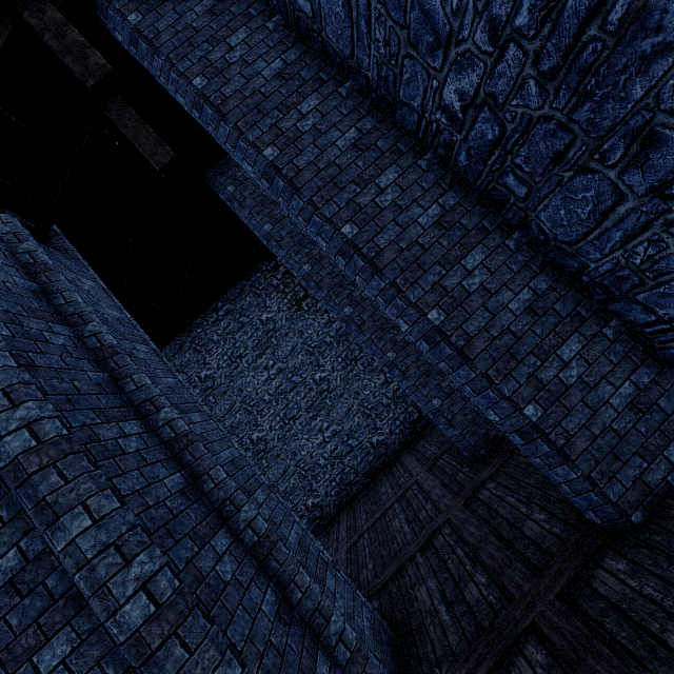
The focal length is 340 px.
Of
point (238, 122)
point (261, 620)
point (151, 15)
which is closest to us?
point (261, 620)

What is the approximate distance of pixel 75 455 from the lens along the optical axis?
2666 millimetres

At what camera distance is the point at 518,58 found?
9.11 ft

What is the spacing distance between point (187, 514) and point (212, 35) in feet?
20.2

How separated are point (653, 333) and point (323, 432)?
11522 mm

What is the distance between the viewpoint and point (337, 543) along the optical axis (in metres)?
10.2

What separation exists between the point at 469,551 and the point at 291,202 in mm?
5850

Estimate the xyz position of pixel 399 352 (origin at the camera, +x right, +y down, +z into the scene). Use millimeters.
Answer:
(1489, 363, 8008)

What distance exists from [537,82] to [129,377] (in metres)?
5.09

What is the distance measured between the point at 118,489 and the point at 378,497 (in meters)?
9.46

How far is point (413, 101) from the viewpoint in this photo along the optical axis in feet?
13.1

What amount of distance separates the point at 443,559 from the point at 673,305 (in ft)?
16.0

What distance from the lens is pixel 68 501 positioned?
2455 mm

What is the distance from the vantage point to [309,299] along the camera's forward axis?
14.7m

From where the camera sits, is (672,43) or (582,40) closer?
(672,43)

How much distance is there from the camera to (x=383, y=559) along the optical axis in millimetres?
7188

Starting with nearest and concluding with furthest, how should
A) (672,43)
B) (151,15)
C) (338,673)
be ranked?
(672,43), (338,673), (151,15)

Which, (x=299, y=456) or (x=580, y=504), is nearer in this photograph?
(x=580, y=504)

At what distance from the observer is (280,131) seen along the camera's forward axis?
4.45 metres

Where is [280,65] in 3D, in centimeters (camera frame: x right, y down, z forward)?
(-77, -372, 462)

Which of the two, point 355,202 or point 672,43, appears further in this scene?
point 355,202

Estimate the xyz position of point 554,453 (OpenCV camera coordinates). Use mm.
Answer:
(2405, 1287, 3727)

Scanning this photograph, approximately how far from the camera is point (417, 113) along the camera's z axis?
4059 millimetres
